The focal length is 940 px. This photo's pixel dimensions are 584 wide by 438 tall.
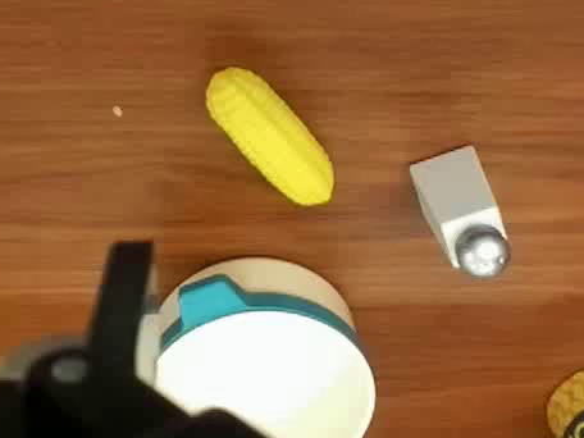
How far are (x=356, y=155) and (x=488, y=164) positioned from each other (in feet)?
0.246

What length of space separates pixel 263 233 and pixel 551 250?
0.565ft

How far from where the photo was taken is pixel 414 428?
2.087ft

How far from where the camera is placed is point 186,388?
0.504 meters

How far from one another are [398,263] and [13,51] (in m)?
0.251

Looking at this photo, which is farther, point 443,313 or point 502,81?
point 443,313

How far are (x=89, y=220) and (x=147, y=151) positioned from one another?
0.057 m

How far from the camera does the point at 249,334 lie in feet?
1.590

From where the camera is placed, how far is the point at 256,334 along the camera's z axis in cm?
48.5

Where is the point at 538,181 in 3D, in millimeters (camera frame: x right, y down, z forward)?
(139, -22, 540)

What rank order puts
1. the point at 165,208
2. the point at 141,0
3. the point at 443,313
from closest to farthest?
the point at 141,0, the point at 165,208, the point at 443,313

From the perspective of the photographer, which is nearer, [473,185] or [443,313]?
[473,185]

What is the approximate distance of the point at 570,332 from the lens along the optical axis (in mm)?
602

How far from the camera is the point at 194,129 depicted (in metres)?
0.502

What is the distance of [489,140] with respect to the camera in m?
0.522

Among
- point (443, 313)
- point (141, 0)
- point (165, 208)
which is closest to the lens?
point (141, 0)

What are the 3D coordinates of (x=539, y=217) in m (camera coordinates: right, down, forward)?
(0.143, -0.001, 0.553)

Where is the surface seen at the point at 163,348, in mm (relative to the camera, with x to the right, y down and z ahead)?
(-67, 67, 489)

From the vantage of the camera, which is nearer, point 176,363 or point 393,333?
point 176,363

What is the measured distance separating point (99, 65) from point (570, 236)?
29.0 cm

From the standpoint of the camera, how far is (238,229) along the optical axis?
1.771ft

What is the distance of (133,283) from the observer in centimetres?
14.0

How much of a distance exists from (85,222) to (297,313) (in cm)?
13.6
